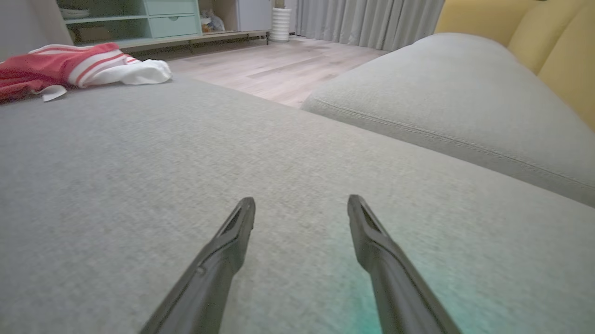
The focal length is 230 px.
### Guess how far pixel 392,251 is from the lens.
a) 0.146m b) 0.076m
b

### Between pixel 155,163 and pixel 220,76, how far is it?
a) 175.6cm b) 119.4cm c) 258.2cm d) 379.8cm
a

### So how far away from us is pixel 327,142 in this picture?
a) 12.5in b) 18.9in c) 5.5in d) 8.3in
d

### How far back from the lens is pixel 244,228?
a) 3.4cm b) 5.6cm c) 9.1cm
c

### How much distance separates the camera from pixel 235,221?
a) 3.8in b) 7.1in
a

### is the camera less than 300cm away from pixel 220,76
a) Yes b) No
a

